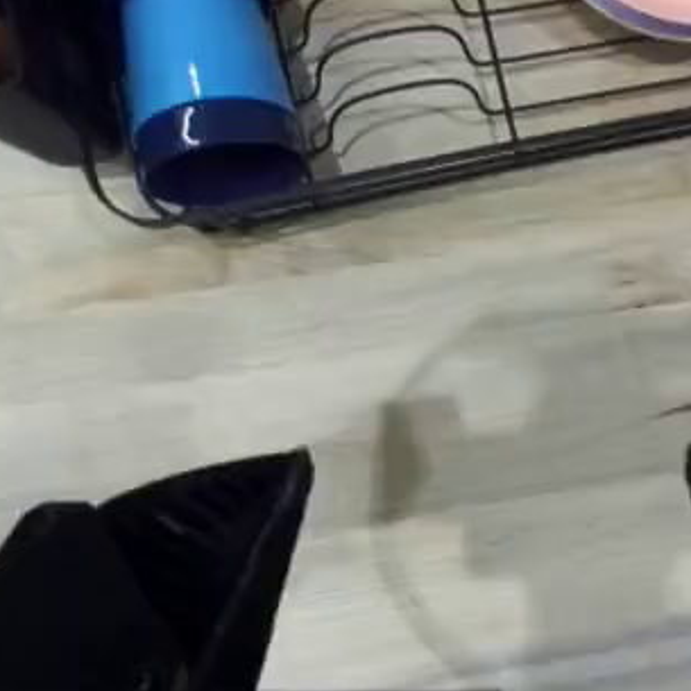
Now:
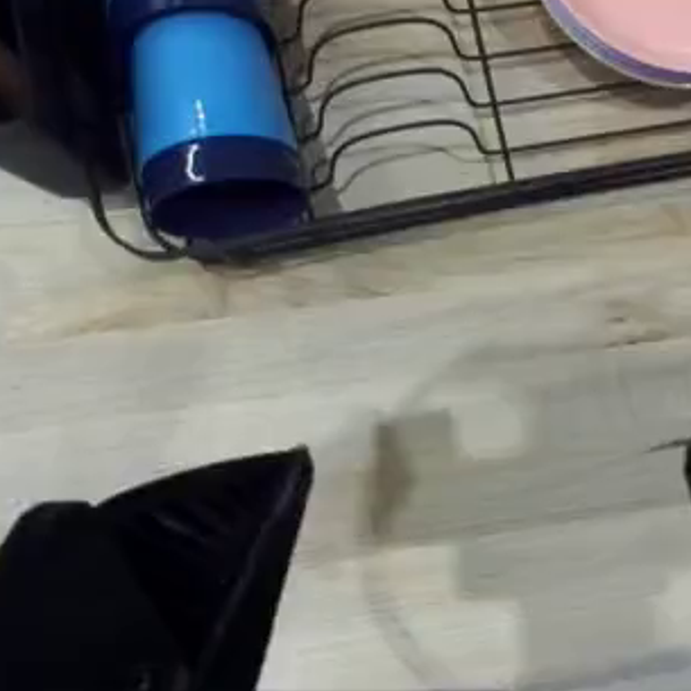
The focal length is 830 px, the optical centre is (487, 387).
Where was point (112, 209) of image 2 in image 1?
[107, 177]
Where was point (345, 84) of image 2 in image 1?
[343, 44]
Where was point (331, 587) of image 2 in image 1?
[341, 556]
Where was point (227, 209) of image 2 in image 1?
[224, 174]
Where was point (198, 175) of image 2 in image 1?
[194, 139]
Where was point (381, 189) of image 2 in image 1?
[382, 152]
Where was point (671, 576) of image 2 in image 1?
[678, 546]
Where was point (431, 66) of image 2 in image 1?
[431, 24]
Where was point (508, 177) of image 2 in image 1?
[511, 137]
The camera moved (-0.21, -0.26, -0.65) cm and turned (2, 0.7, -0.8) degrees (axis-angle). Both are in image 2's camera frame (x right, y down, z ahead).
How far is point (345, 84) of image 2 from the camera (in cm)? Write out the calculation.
Same point in image 1: (343, 44)
Lens distortion: small
Corrected for the turn = (343, 44) rotated by (-2, -0.7, 0.8) degrees = (339, 75)
Disparity in y = 75 - 84 = -9 px, too small to triangulate
Depth ≈ 45.8 cm
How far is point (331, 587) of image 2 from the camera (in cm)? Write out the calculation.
Same point in image 1: (341, 556)
Lens distortion: small
Corrected for the turn = (341, 556) rotated by (-2, -0.7, 0.8) degrees = (327, 585)
Disparity in x = 327 - 331 = -4 px, too small to triangulate
Depth ≈ 43.8 cm
